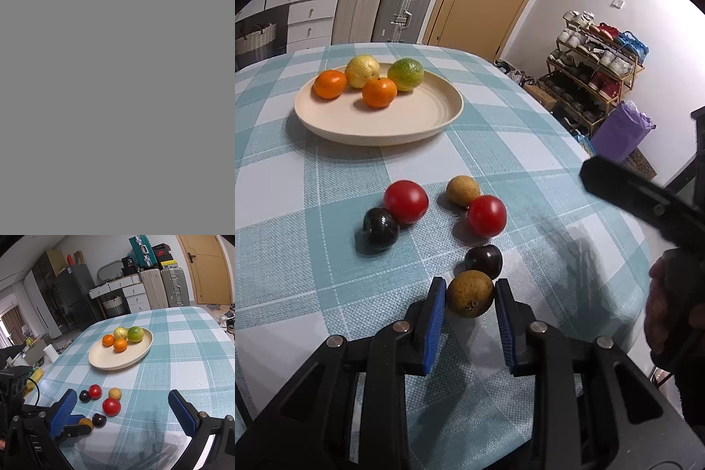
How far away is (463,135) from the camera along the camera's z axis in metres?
0.256

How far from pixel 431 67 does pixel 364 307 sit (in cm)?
46.1

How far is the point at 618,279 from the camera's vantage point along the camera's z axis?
0.228 m

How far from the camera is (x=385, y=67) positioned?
0.844 ft

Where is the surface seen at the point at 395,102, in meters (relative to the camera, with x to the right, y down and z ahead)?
(-0.099, -0.174, 0.243)

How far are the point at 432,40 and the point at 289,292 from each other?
8.924 feet

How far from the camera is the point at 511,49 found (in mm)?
2051

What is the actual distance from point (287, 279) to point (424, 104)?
26.3 cm

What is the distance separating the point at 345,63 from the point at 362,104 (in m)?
0.205

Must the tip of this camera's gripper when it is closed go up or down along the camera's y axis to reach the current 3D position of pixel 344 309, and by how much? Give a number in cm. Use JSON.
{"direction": "down", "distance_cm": 1.9}

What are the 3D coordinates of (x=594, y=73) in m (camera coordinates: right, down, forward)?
(1.000, -1.278, 1.210)

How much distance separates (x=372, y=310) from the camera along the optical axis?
13.0 centimetres

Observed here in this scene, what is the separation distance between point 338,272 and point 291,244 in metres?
0.046

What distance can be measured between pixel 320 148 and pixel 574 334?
301 mm

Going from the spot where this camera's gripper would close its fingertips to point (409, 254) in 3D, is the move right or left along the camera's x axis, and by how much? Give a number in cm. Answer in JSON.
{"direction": "left", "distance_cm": 4.5}

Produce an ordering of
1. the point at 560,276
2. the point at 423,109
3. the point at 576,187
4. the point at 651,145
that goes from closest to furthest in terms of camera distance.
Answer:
the point at 560,276 → the point at 423,109 → the point at 576,187 → the point at 651,145

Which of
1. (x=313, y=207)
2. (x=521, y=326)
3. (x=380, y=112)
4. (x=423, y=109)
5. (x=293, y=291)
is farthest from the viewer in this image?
(x=423, y=109)

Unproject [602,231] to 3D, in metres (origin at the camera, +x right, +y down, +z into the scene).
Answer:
(0.178, -0.004, 0.262)

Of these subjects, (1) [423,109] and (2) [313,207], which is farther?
(1) [423,109]

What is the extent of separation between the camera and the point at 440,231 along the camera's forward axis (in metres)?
0.177

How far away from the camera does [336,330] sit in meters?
0.113

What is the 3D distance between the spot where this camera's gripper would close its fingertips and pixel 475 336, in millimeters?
43

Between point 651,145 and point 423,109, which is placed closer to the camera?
point 423,109

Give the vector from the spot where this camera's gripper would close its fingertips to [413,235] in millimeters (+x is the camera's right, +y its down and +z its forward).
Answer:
(-44, -30, 36)

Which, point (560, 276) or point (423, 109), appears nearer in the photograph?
point (560, 276)

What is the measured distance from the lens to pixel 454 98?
0.836 ft

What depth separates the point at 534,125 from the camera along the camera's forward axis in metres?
0.348
